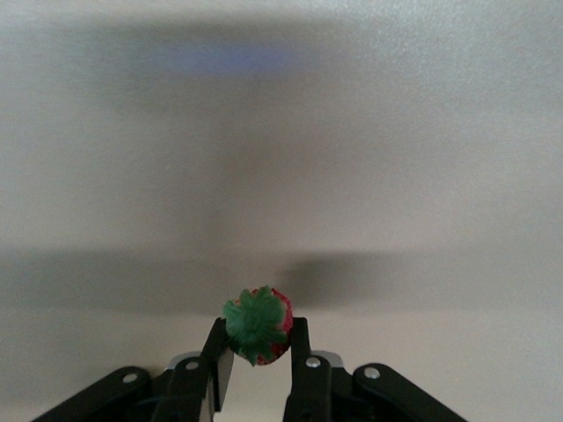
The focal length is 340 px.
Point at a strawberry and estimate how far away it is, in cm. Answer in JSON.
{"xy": [259, 316], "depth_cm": 13.8}
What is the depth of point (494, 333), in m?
0.189
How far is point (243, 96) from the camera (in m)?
0.135
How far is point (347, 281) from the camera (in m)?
0.175
